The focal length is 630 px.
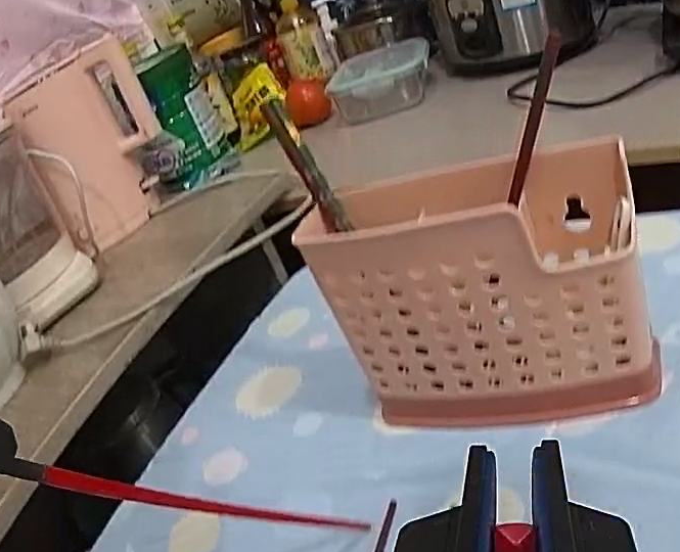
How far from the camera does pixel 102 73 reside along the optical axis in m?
0.767

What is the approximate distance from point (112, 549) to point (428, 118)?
0.634m

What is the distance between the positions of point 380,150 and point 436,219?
0.486 m

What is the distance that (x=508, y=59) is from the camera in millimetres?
844

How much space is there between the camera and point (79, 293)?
2.217 ft

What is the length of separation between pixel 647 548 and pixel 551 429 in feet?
0.342

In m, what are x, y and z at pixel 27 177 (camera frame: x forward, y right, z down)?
(0.836, -0.465, -0.142)

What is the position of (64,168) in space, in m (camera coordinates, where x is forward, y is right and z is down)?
(0.748, -0.358, -0.135)

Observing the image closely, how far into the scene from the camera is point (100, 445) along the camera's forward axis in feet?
2.243

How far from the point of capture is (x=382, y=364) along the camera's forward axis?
393 mm

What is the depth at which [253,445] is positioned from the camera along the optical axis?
464 millimetres

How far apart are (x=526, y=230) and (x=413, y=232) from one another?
5.7 centimetres

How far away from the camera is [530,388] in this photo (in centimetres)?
35.5

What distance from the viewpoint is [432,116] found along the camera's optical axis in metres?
0.821

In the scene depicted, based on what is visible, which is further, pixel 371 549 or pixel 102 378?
pixel 102 378

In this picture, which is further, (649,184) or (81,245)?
(81,245)

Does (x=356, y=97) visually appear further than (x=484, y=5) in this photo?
Yes
